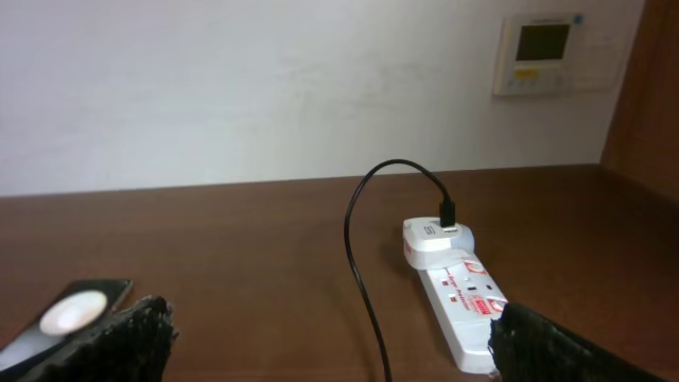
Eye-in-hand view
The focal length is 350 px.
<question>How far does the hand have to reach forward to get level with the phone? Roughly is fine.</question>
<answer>Approximately 208 millimetres.</answer>
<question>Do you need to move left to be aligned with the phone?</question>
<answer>Yes.</answer>
